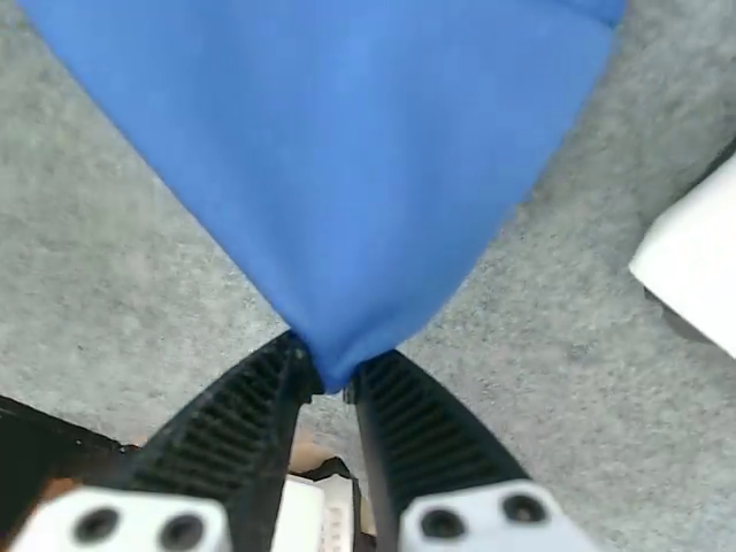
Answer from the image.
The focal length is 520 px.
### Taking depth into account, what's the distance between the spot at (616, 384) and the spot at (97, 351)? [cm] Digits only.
21.7

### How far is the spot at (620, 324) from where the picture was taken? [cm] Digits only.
19.7

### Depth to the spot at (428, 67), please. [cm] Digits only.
13.9

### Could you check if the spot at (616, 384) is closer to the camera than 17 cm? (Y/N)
N.

